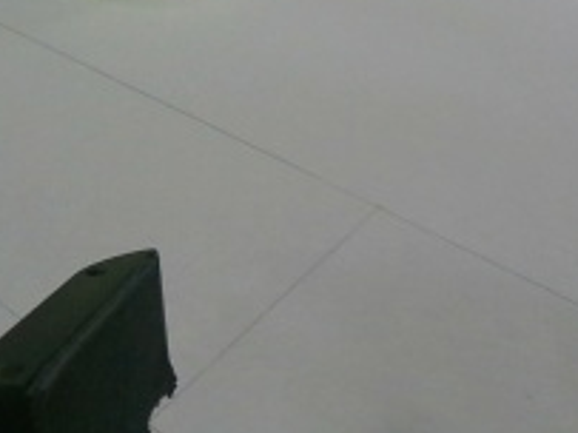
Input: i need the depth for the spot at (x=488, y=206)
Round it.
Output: 19 cm
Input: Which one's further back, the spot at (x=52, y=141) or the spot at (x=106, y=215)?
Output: the spot at (x=52, y=141)
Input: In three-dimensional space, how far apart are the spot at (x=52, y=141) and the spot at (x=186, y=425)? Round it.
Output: 13 cm
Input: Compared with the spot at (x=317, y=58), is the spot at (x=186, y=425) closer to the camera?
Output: yes
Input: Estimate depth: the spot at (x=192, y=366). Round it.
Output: 16 cm
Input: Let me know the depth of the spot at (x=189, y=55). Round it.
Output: 27 cm
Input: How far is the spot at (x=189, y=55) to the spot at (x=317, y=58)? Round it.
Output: 5 cm
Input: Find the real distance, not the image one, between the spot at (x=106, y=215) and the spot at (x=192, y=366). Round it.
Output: 7 cm
